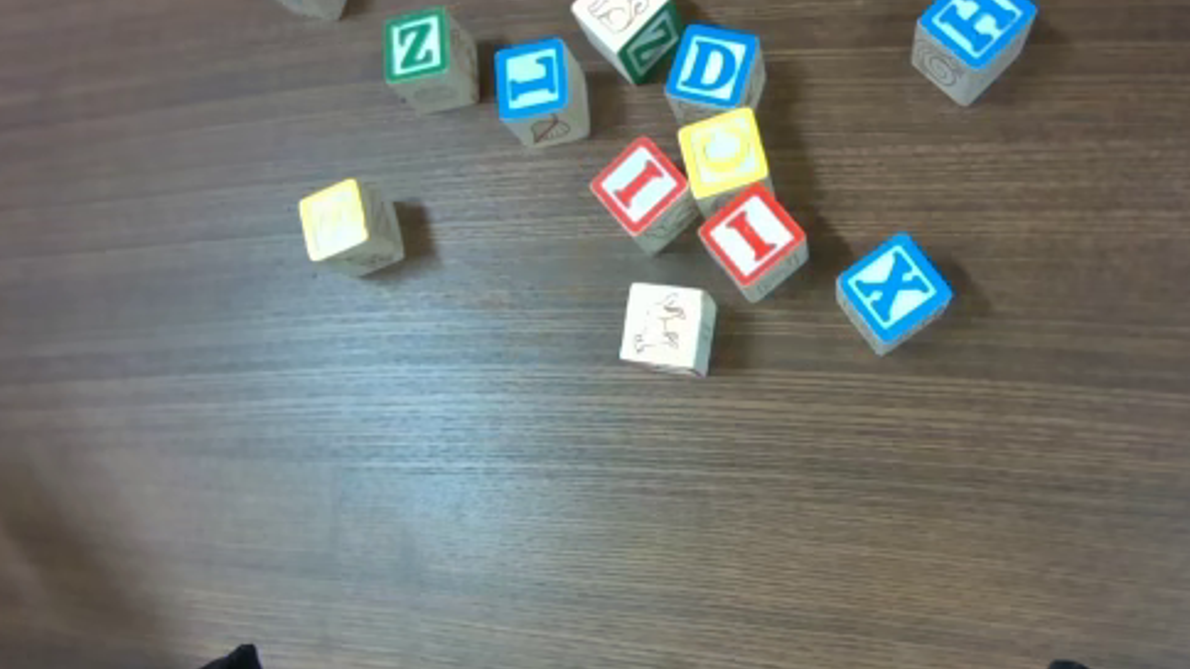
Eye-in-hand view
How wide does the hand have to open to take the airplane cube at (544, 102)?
Somewhere near 35 mm.
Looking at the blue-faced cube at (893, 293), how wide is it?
Roughly 32 mm.
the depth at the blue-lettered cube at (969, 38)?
I'd say 283 mm.
